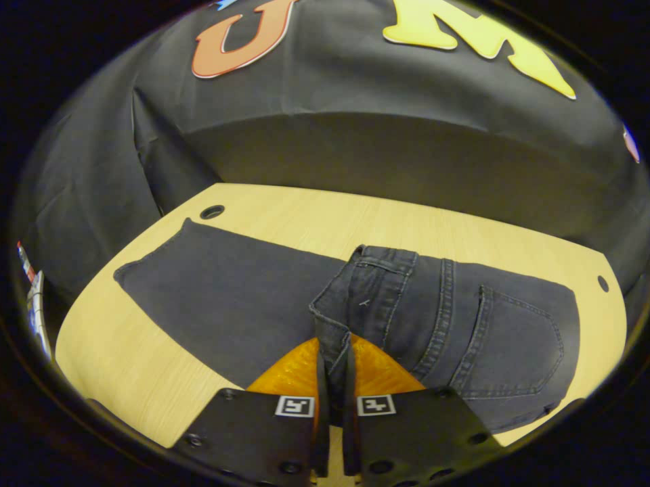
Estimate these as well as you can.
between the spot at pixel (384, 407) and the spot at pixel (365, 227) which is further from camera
spot at pixel (365, 227)
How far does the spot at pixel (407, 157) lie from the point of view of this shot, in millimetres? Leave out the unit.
324
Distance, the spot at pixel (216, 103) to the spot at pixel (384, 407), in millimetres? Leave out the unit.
513
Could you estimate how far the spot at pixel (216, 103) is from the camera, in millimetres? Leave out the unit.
303
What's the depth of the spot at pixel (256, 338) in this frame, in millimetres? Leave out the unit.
164
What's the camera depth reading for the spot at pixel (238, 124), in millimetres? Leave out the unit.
347
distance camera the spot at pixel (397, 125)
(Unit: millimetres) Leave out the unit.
287
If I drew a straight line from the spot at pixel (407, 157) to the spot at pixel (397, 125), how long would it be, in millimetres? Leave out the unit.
66
